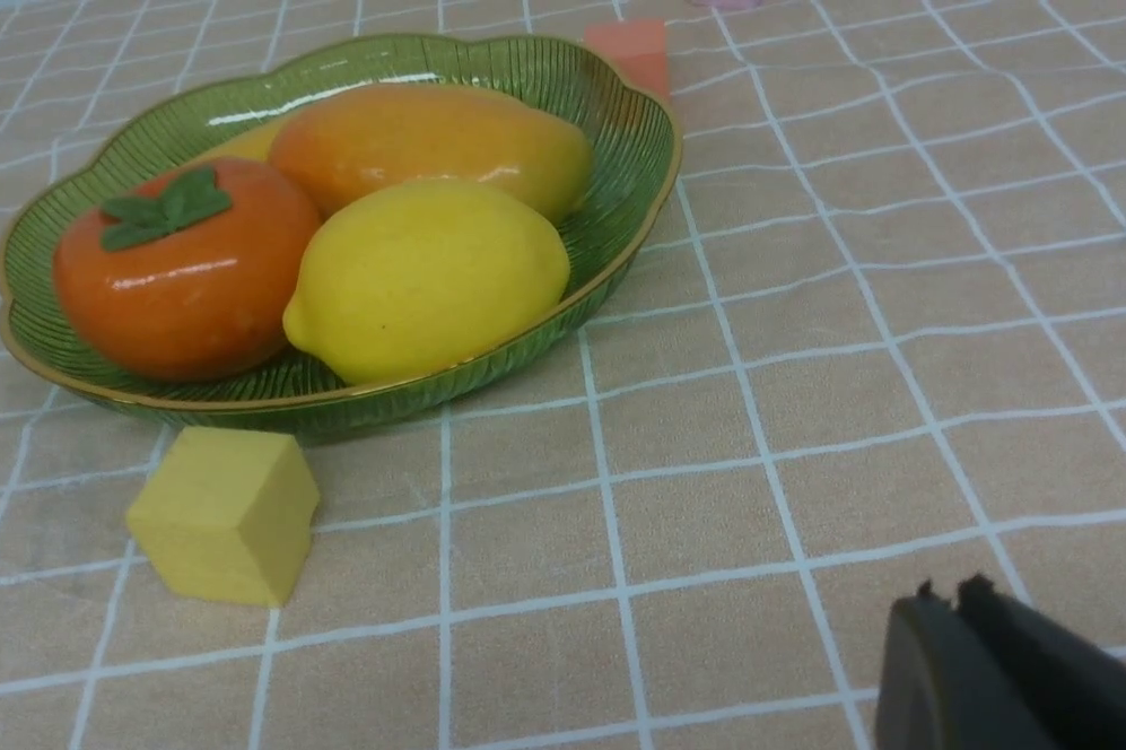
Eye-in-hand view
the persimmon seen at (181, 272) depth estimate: 309 millimetres
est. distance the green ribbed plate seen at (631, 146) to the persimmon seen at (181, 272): 167 millimetres
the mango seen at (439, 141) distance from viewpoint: 342 millimetres
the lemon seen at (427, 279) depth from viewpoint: 284 millimetres
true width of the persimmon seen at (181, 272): 83 millimetres
